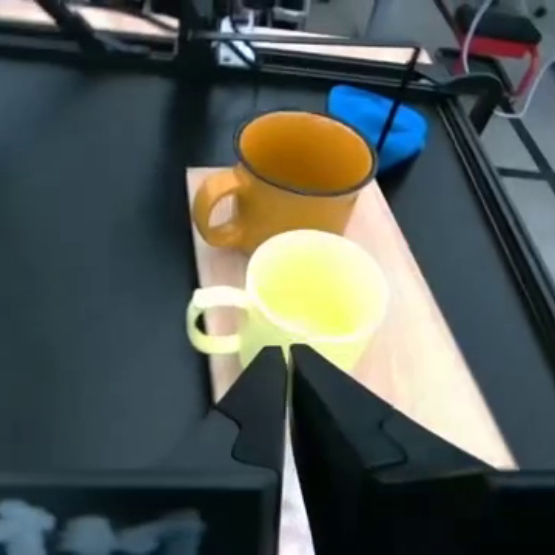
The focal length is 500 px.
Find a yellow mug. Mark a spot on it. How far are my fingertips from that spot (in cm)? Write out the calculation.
Where the fingertips would meet: pixel (284, 364), depth ≈ 10.9 cm
Yellow mug: pixel (313, 299), depth ≈ 33.6 cm
Ahead = object depth - fingertip depth = 33.6 - 10.9 = 22.7 cm
Right of the fingertips ≈ 4.2 cm
Down from the fingertips ≈ -0.5 cm
Total distance = √(ahead² + right² + down²) = √(22.7² + 4.2² + (-0.5)²) = 23.1 cm
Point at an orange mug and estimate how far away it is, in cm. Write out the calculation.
Pixel: (319, 162)
Edges: (247, 252), (322, 114)
Apparent span = √((322 - 247)² + (252 - 114)²) = 157 px
True span ≈ 12.8 cm
Depth = focal length · true span / apparent span = 500 · 12.8 / 157 = 40.8 cm
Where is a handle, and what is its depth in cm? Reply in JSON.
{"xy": [221, 295], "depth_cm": 29.7}
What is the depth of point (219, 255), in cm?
42.0
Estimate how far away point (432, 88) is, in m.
0.71
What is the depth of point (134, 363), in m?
0.40
